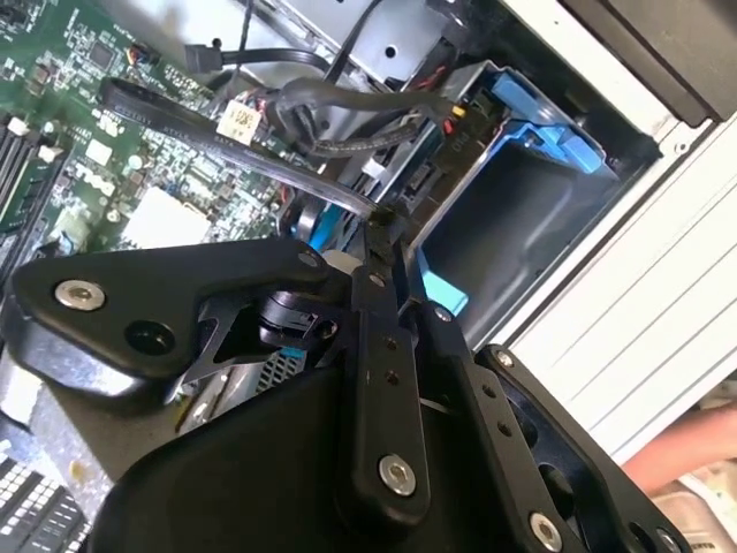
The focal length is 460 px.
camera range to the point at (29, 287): 7 cm
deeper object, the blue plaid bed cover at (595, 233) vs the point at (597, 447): can't see any blue plaid bed cover
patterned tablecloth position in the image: not in view
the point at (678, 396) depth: 40 cm
